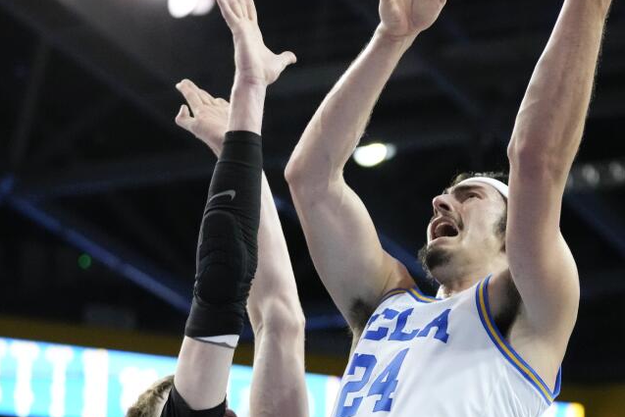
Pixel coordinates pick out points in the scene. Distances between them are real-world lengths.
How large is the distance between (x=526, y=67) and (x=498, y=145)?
4.32 ft

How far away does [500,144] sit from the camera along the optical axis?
1168 centimetres

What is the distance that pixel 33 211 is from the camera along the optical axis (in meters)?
12.9

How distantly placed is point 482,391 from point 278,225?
4.34 ft

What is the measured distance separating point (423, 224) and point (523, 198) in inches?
401

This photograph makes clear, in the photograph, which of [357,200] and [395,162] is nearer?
[357,200]

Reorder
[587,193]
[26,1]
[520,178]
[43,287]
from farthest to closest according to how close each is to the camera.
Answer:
1. [43,287]
2. [587,193]
3. [26,1]
4. [520,178]

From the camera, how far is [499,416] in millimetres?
3649

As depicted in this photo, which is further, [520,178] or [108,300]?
[108,300]

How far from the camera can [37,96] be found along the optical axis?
11606 millimetres

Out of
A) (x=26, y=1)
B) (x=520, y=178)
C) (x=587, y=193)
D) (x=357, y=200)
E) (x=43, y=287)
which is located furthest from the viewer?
(x=43, y=287)

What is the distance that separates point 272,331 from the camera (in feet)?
15.3

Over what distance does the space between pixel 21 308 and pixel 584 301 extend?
18.1 feet

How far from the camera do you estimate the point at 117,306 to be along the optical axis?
51.9 feet

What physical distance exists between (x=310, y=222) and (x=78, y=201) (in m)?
10.4

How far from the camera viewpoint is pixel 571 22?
11.6ft

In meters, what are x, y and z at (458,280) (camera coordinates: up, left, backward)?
(-0.18, -0.36, -4.05)

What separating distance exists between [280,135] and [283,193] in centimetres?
120

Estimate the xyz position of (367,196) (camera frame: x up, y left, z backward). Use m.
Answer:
(0.10, -0.45, -13.23)

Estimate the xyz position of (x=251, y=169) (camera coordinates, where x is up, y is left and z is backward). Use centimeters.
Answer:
(9, 14, -388)

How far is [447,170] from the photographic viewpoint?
13.6 meters

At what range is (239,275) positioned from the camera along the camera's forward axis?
149 inches

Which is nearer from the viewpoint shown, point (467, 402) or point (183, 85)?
point (467, 402)
